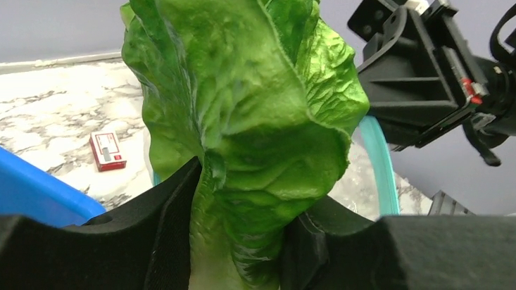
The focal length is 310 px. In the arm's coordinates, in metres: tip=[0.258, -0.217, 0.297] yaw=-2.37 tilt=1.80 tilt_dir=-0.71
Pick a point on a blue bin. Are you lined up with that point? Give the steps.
Blue bin: at (0, 186)
Where the gripper would land if it went straight down: (237, 162)
Offset right in the picture ≈ -0.174 m
Offset up in the picture ≈ 0.085 m, ignoring height (the point only appears below the landing spot because of the viewpoint)
Picture right, in the arm's axes = (cos(yaw), sin(yaw)) = (cos(-2.37), sin(-2.37)) = (-0.717, -0.697)
Picture up, in the arm's axes = (-sin(yaw), cos(yaw)) = (0.697, -0.717)
Move = offset right * picture right + offset up * picture up = -0.174 * (-0.717, -0.697) + 0.085 * (0.697, -0.717) = (0.184, 0.060) m
Target = tip + move = (0.258, -0.217) + (0.184, 0.060) = (0.442, -0.157) m
Length of the move = sqrt(0.184^2 + 0.060^2) = 0.194 m
Lined up (within 0.02 m)? 0.194 >= 0.02, so no
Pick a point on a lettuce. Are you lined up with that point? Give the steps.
Lettuce: at (238, 60)
Where the gripper would land if it went straight down: (237, 162)
Offset right in the picture ≈ -0.021 m
Offset up in the picture ≈ -0.039 m, ignoring height (the point only appears above the landing spot because of the viewpoint)
Picture right, in the arm's axes = (cos(yaw), sin(yaw)) = (cos(-2.37), sin(-2.37)) = (-0.717, -0.697)
Picture up, in the arm's axes = (-sin(yaw), cos(yaw)) = (0.697, -0.717)
Move = offset right * picture right + offset up * picture up = -0.021 * (-0.717, -0.697) + (-0.039) * (0.697, -0.717) = (-0.012, 0.043) m
Target = tip + move = (0.258, -0.217) + (-0.012, 0.043) = (0.246, -0.174) m
Length of the move = sqrt((-0.012)^2 + 0.043^2) = 0.045 m
Lined up (within 0.02 m)? 0.045 >= 0.02, so no
